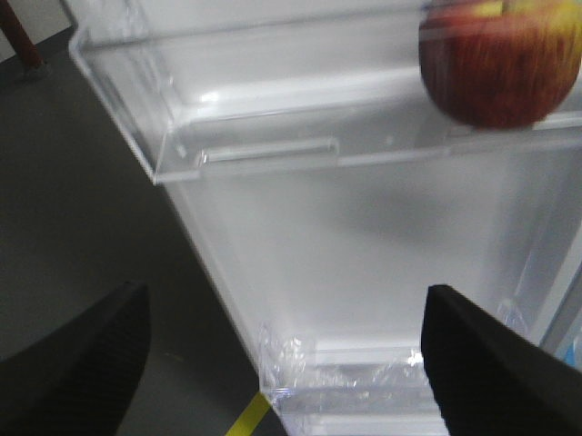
the depth at the point at (155, 238)?
(A) 861mm
(B) 399mm
(C) 185mm
(D) 1859mm
=> D
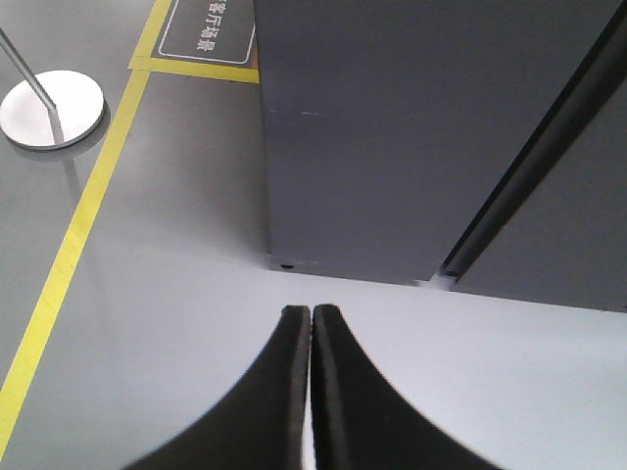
the depth at the point at (287, 320)?
(A) 107mm
(B) 53mm
(C) 26mm
=> A
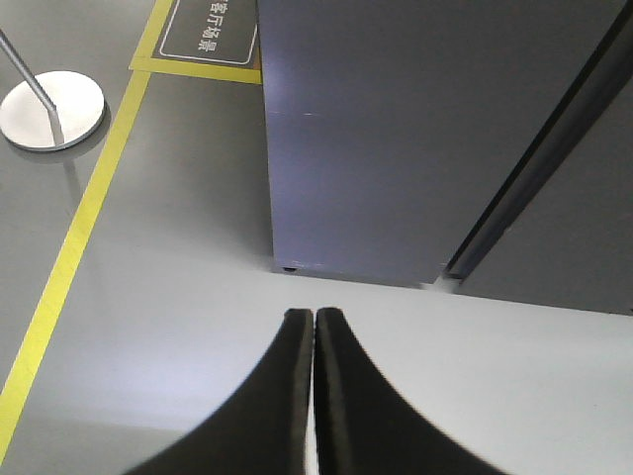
the depth at the point at (414, 385)?
(A) 1013mm
(B) 212mm
(C) 463mm
(D) 97mm
=> A
